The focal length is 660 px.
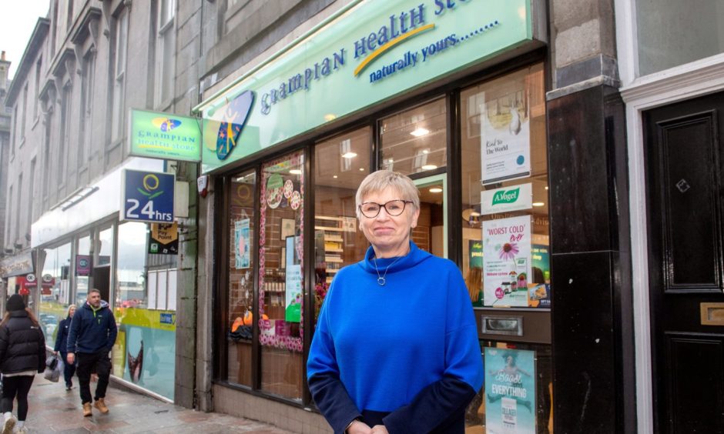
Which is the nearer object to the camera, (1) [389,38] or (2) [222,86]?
(1) [389,38]

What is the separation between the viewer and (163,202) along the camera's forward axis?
10508mm

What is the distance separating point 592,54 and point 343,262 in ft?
12.7

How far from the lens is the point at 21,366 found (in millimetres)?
8219

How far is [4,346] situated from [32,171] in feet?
65.4

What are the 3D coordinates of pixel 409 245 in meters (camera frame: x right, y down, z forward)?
(0.19, 0.11, 2.58)

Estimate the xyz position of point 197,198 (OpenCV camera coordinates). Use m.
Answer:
(-2.60, -0.29, 10.42)

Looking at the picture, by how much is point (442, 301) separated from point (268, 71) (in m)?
6.48

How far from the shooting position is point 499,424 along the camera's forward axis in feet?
16.8

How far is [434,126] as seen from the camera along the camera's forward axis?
20.0 feet

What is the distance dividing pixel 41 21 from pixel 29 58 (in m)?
3.01

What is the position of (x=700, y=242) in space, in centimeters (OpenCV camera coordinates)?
(200, 15, 389)

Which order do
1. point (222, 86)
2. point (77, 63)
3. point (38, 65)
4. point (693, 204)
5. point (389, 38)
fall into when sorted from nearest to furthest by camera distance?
point (693, 204) < point (389, 38) < point (222, 86) < point (77, 63) < point (38, 65)

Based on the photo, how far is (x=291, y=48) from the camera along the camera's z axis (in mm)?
7809

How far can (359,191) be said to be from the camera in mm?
2621

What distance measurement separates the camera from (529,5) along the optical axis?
466cm

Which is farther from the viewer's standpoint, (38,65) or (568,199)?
(38,65)

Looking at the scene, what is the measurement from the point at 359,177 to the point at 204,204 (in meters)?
3.76

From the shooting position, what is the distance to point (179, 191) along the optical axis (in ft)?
34.8

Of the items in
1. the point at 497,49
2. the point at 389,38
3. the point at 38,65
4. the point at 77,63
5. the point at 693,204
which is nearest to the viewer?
the point at 693,204

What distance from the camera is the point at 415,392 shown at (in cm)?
234

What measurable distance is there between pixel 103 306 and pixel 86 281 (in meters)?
7.51

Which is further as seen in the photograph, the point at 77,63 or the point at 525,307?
the point at 77,63
